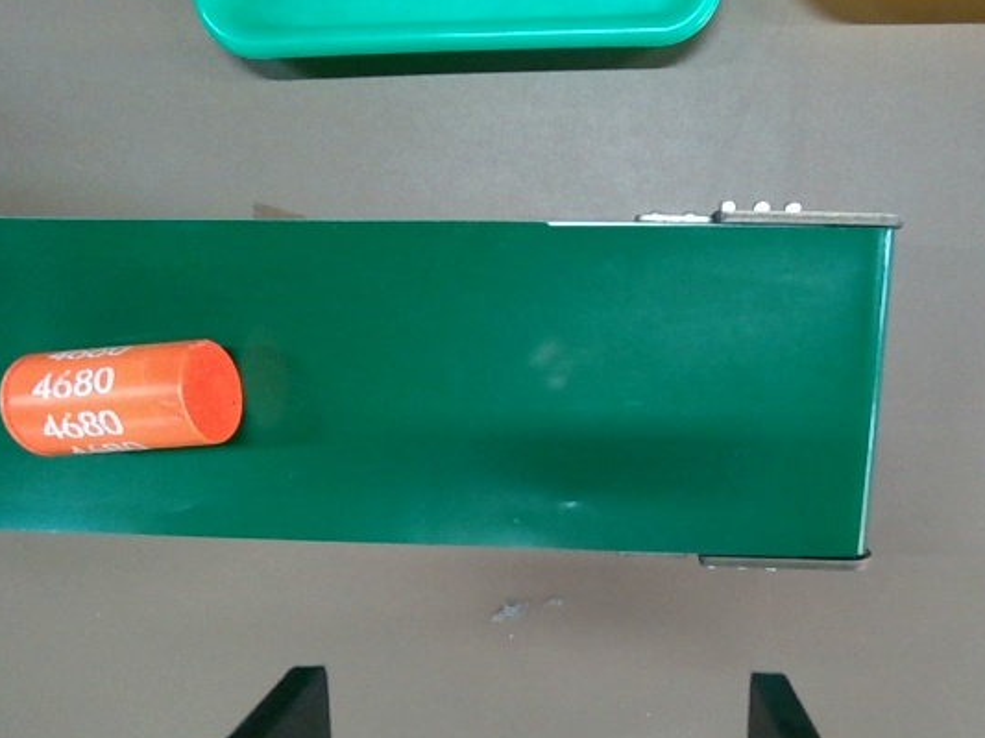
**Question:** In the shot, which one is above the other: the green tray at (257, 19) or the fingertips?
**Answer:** the green tray at (257, 19)

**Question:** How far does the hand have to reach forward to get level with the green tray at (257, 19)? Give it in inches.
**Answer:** 8.8 inches

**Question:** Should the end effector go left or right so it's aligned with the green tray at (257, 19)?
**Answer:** left

